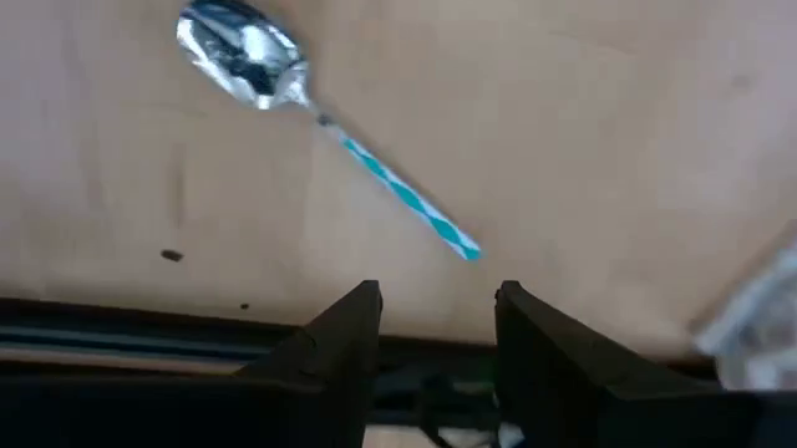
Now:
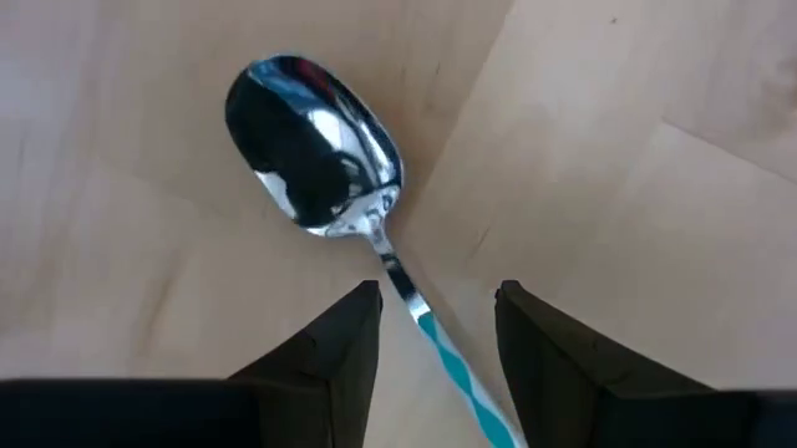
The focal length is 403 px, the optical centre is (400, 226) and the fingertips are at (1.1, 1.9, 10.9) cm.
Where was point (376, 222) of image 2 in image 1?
[301, 90]
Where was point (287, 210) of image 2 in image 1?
[239, 98]
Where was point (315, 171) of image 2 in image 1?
[252, 72]
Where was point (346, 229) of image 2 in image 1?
[282, 99]
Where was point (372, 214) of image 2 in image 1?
[297, 85]
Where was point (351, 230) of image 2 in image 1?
[286, 99]
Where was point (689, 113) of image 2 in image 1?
out of view
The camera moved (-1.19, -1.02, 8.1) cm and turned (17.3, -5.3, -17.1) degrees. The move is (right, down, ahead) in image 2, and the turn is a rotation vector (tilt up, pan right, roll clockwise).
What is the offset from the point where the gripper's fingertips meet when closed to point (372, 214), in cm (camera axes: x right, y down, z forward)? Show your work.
Match in image 1: (297, 85)
Lens distortion: small, but the parallax is too slight for a reliable depth
Depth by eye ≈ 10.2 cm
Right of the camera = (x − centre x) × depth ÷ focal length = (372 − 400) × 10.2 ÷ 403 = -0.7 cm
Down from the camera = (y − centre y) × depth ÷ focal length = (214 − 226) × 10.2 ÷ 403 = -0.3 cm
From the fingertips = (right, down, depth) − fingertips = (-0.7, -0.3, 10.2) − (1.1, 1.9, 10.9) = (-1.8, -2.2, -0.7) cm
If I closed now, would that point be between the fingertips? no
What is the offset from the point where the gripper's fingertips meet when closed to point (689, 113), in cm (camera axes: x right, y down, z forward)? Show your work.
Match in image 1: out of view, so can't triangulate
Depth by eye ≈ 9.7 cm
Right of the camera = (x − centre x) × depth ÷ focal length = (689 − 400) × 9.7 ÷ 403 = 7.0 cm
Down from the camera = (y − centre y) × depth ÷ focal length = (113 − 226) × 9.7 ÷ 403 = -2.7 cm
From the fingertips = (right, down, depth) − fingertips = (7.0, -2.7, 9.7) − (1.1, 1.9, 10.9) = (5.9, -4.6, -1.2) cm
If I closed now, would that point be between the fingertips? no
